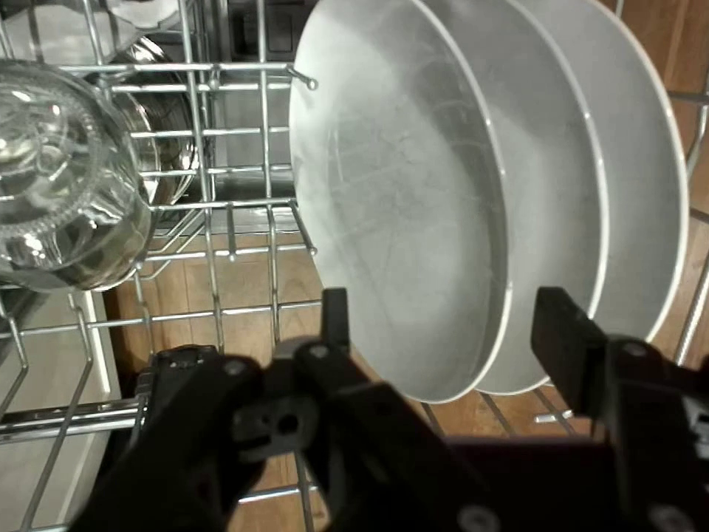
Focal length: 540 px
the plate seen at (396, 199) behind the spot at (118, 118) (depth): 6 cm
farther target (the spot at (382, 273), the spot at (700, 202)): The spot at (700, 202)
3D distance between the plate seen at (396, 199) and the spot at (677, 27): 100 cm
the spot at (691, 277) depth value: 120 cm
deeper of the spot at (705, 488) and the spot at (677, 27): The spot at (677, 27)
